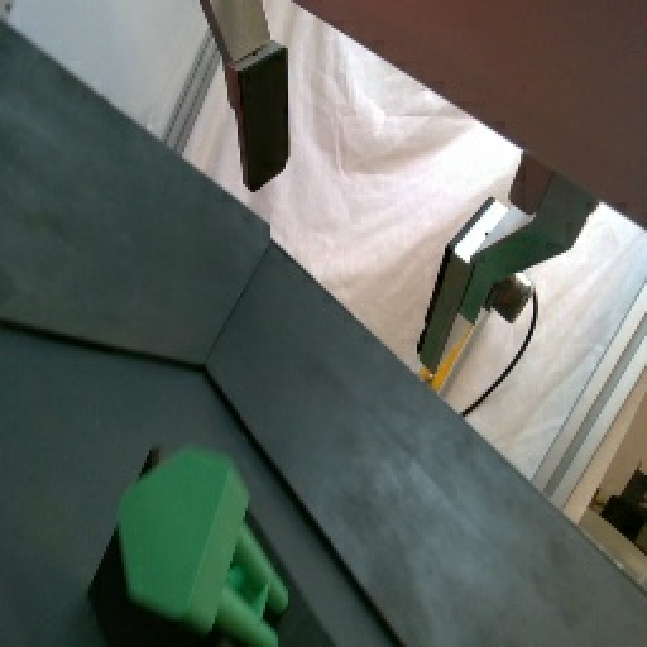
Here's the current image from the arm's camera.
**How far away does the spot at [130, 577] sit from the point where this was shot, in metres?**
Roughly 0.130 metres

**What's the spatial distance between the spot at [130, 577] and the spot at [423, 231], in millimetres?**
Roughly 580 millimetres

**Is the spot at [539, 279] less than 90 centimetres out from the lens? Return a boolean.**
True

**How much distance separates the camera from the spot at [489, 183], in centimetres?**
Roughly 60.3 centimetres

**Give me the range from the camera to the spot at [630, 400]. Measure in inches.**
Roughly 18.0 inches

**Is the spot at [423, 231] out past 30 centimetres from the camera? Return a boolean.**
True

